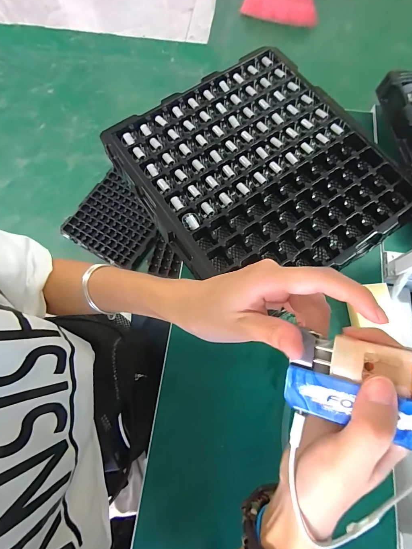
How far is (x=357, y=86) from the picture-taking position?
5.490 feet

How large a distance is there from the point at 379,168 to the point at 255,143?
20.0cm

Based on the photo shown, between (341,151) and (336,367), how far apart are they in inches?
16.11

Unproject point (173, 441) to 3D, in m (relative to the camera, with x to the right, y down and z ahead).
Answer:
(-0.039, 0.209, 0.369)

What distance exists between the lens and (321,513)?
0.535 feet

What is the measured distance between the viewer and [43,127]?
1.469 metres

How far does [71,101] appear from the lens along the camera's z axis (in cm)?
153.2

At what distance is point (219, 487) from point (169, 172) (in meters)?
0.432

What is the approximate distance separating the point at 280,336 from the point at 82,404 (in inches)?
9.46

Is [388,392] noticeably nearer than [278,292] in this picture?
Yes

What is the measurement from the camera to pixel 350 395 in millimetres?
150

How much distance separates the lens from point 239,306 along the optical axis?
0.629 ft

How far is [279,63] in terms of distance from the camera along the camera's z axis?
0.488 m

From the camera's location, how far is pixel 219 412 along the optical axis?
0.376 metres

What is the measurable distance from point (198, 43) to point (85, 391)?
1.962 metres

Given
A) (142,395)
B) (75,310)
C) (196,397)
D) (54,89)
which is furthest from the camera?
(54,89)

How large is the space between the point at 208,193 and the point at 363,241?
23.4 cm

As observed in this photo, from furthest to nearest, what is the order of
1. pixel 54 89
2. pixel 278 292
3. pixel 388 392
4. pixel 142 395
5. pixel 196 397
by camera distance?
pixel 54 89, pixel 142 395, pixel 196 397, pixel 278 292, pixel 388 392

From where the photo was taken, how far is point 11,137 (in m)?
1.478

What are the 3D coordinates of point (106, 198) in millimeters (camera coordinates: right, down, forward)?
(-445, -351, 1321)

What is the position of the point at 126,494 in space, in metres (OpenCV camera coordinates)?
(-0.113, 0.318, 0.431)

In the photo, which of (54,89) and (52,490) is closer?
(52,490)

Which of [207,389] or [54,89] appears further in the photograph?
[54,89]
